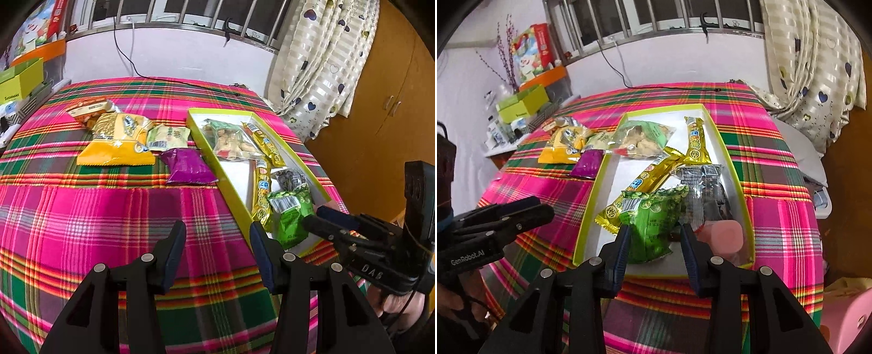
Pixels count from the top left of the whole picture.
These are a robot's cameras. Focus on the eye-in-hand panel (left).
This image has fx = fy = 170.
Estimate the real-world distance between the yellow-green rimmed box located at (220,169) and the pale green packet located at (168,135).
0.099 meters
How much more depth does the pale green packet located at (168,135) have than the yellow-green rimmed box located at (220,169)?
0.037 meters
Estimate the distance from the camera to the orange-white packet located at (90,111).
0.172 meters
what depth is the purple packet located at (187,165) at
0.190 meters
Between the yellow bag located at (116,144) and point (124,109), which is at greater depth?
Point (124,109)
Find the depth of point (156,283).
0.062 meters
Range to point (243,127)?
0.331 meters
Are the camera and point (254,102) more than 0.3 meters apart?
Yes
